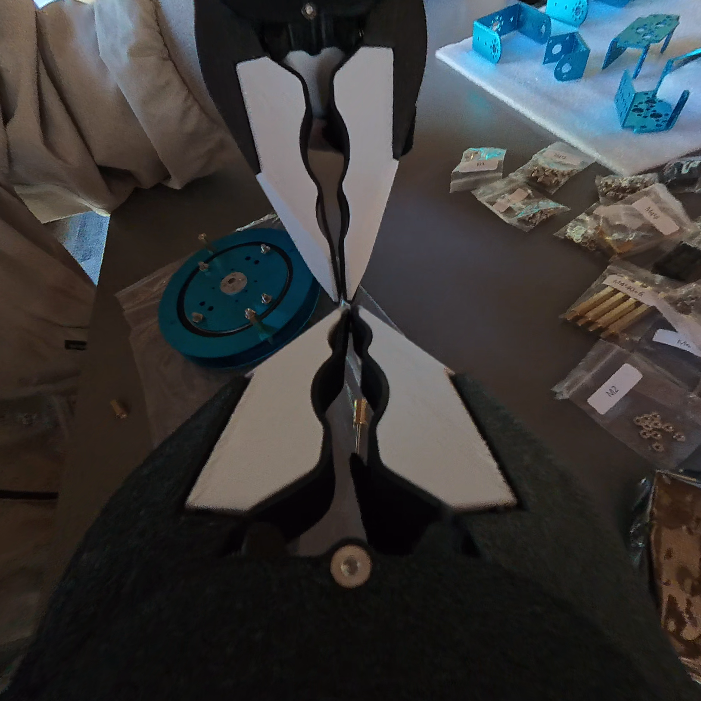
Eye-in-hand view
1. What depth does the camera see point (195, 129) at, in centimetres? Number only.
31.0
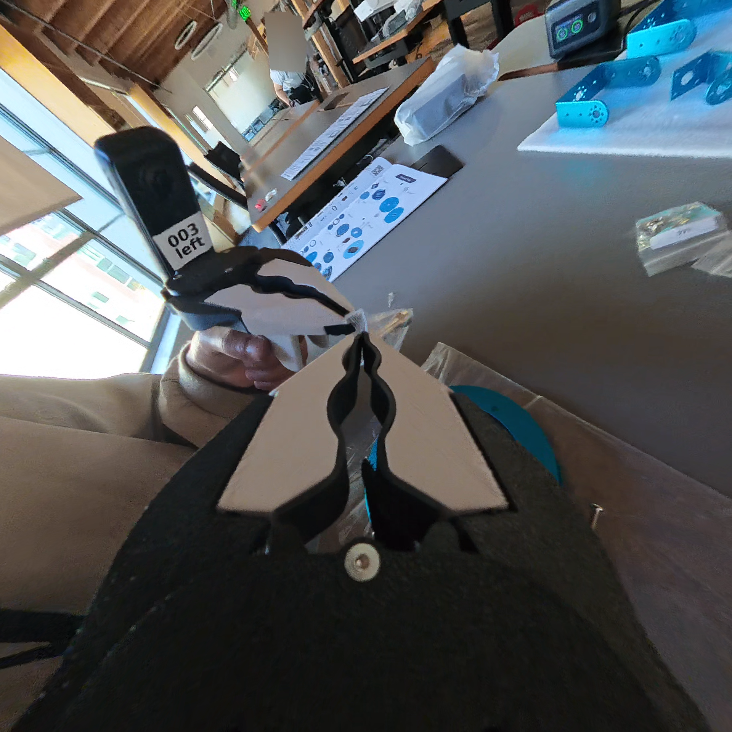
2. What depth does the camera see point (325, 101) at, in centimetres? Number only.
180.6
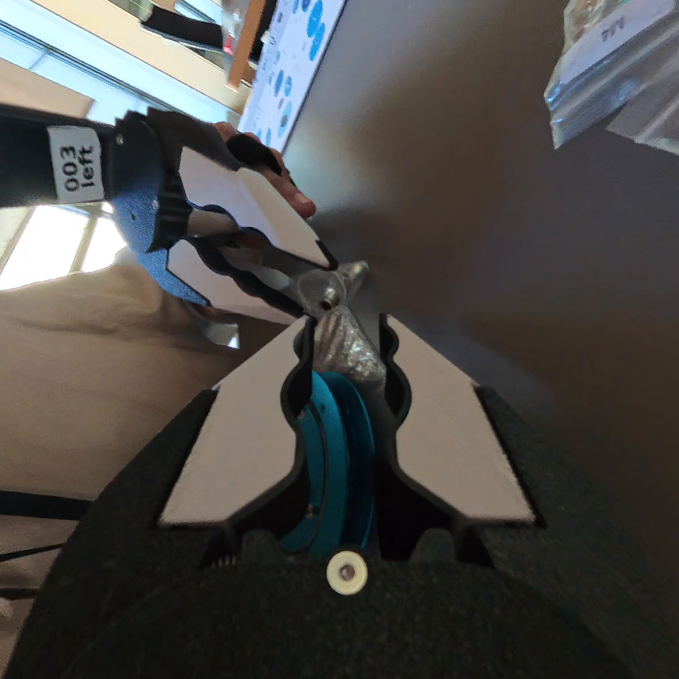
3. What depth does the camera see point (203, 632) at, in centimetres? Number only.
4.5
